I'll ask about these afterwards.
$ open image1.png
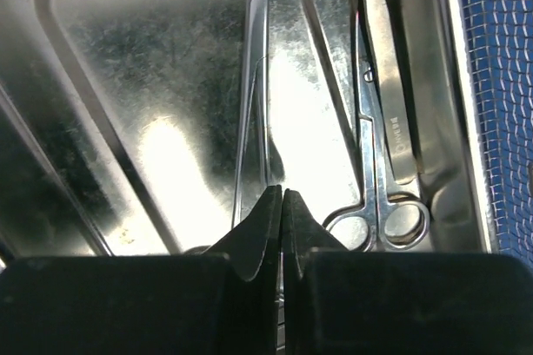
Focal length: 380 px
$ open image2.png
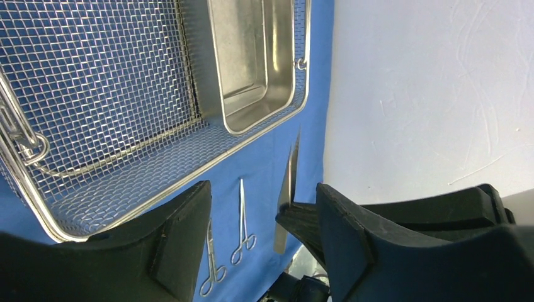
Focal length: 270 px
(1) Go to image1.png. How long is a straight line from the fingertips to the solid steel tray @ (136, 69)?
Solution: 7.3 cm.
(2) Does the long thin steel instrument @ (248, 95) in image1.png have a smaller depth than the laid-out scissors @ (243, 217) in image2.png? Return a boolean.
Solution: True
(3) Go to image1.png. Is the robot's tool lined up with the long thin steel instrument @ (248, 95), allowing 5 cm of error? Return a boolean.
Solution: True
